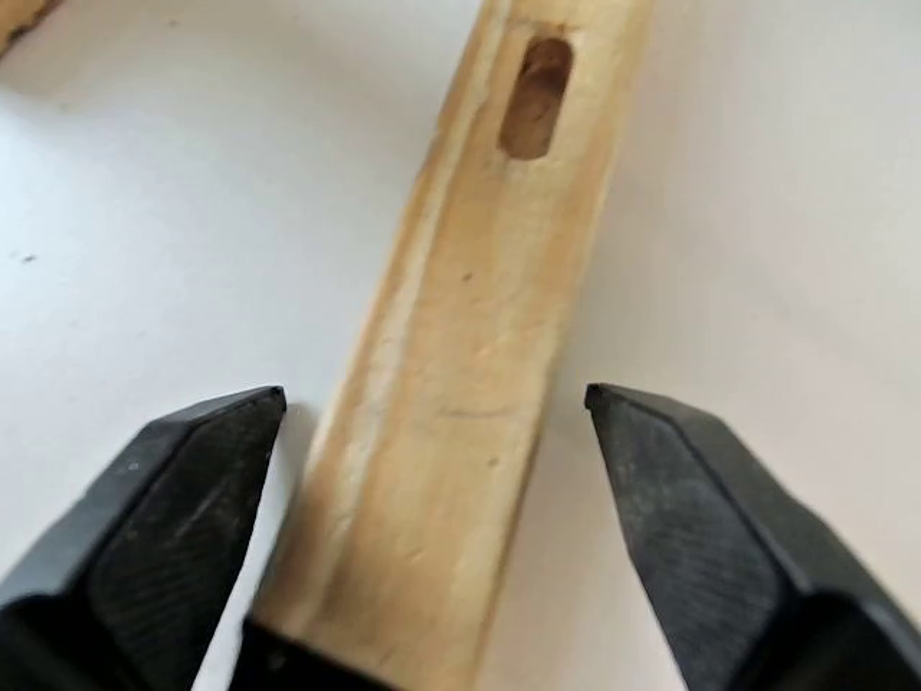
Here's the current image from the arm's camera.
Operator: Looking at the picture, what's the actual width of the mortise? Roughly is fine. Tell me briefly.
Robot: 11 mm, roughly.
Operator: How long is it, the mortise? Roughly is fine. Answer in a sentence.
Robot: My estimate is 29 mm.
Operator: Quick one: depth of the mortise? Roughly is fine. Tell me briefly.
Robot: Roughly 97 mm from the viewpoint.
